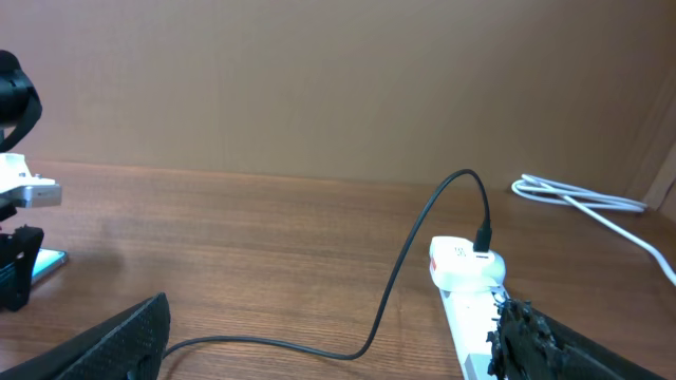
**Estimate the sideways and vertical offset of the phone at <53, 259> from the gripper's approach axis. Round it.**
The alignment correction needed for the phone at <53, 259> in the tool frame is 31 cm left and 16 cm down.

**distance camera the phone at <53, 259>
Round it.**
The z-distance from the camera to the phone at <53, 259> is 38 cm.

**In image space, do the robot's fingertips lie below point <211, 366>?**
No.

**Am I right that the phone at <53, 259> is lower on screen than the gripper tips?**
No.

